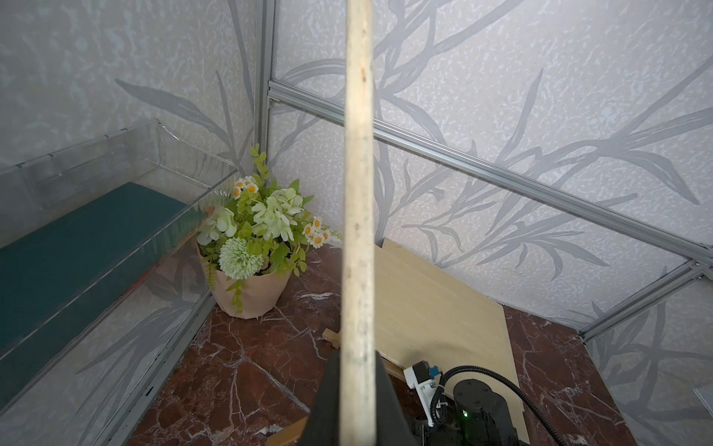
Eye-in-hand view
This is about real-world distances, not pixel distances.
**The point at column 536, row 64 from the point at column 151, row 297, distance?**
approximately 33.9 inches

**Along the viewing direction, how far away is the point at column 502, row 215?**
approximately 27.9 inches

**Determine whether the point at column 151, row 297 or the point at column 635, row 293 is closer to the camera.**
the point at column 151, row 297

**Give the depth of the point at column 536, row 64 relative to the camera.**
approximately 20.0 inches

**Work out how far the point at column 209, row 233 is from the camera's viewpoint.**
approximately 14.8 inches

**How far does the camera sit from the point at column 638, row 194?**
approximately 24.2 inches

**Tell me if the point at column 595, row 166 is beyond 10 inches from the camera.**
yes

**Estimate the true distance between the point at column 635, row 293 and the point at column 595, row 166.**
approximately 19.2 inches

